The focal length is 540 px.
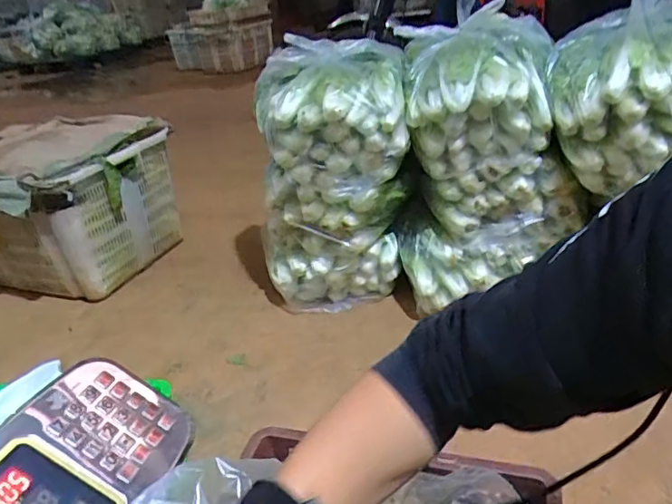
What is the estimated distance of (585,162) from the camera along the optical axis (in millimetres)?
1028

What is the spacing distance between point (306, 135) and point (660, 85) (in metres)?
0.653

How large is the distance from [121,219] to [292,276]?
0.503 metres

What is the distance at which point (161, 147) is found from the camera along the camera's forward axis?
1.622m

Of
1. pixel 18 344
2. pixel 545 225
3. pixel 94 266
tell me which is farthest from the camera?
pixel 94 266

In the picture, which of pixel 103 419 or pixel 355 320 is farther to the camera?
pixel 355 320

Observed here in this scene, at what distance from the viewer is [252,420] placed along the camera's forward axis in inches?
39.67

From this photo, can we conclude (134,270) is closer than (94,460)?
No

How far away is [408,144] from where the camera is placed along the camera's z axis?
1143 millimetres

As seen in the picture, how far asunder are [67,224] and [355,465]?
1189mm

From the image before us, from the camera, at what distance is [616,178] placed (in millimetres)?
1044

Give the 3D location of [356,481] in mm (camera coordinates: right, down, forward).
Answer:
(14, 152, 356)

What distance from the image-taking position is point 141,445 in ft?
1.773

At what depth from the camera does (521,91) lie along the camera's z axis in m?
1.061

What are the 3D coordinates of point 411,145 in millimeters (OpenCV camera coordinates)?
(161, -228, 1154)

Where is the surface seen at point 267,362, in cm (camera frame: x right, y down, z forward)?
(-15.0, 24.0, 117.5)

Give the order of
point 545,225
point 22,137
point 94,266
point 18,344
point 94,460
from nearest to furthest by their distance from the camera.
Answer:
point 94,460 → point 545,225 → point 18,344 → point 94,266 → point 22,137

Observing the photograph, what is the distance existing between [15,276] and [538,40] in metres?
1.453

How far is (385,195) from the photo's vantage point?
1.191 metres

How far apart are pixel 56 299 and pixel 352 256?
832 mm

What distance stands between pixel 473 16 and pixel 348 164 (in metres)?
0.481

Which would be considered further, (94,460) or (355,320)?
(355,320)

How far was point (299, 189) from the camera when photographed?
3.895 ft
